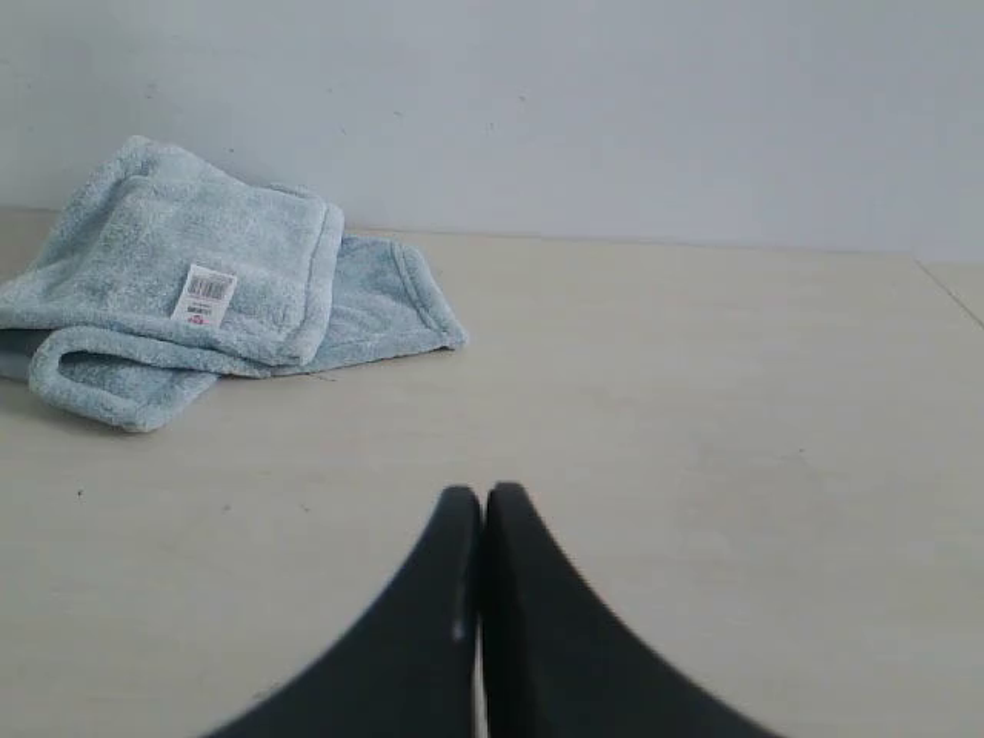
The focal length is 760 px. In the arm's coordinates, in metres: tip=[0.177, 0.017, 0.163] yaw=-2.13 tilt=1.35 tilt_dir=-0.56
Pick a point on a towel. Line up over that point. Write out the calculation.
Towel: at (169, 245)
Where the gripper would land: below the image
Gap right in the image ≈ -0.199 m
Gap up in the image ≈ 0.363 m
Image right, in the arm's axes = (cos(yaw), sin(yaw)) = (cos(-2.13), sin(-2.13)) = (-0.531, -0.848)
Image up, in the arm's axes = (-sin(yaw), cos(yaw)) = (0.848, -0.531)
Move = gap right × image right + gap up × image up = -0.199 × (-0.531, -0.848) + 0.363 × (0.848, -0.531) = (0.413, -0.024) m
Goal = tip + move = (0.177, 0.017) + (0.413, -0.024) = (0.590, -0.007) m
Distance to move = √(0.413² + (-0.024)²) = 0.414 m
Lined up before the move (within 0.02 m)? 0.414 ≥ 0.02, so no
